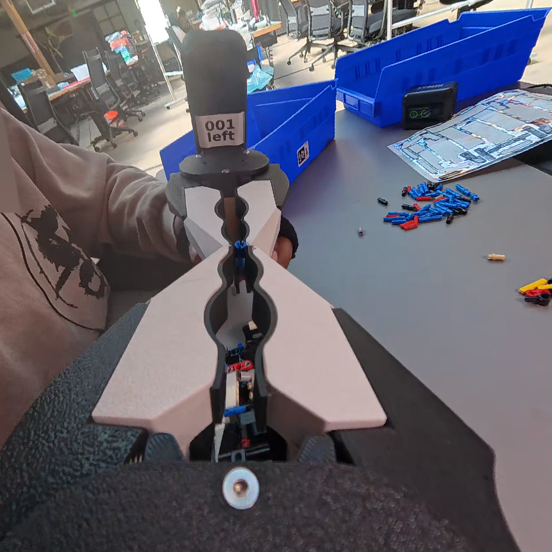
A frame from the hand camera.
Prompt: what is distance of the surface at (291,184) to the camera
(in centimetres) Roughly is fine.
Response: I'd estimate 53cm.

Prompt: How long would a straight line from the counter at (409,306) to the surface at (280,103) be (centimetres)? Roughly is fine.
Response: Around 53cm.

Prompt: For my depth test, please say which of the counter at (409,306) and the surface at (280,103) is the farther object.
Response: Probably the surface at (280,103).

